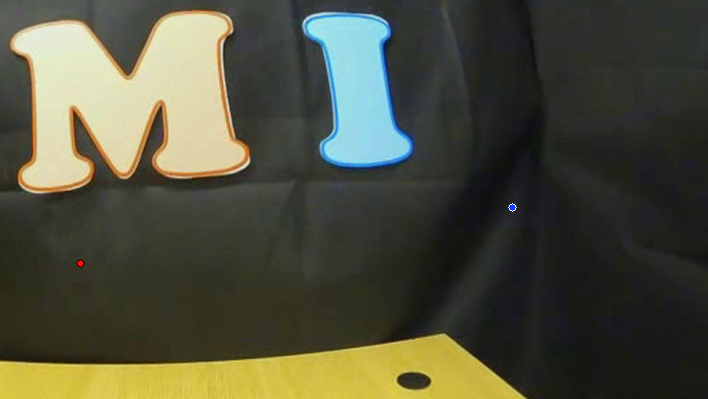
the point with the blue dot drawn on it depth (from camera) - 0.898 m.
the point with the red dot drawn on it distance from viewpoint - 0.560 m.
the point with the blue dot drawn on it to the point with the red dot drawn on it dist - 0.829 m.
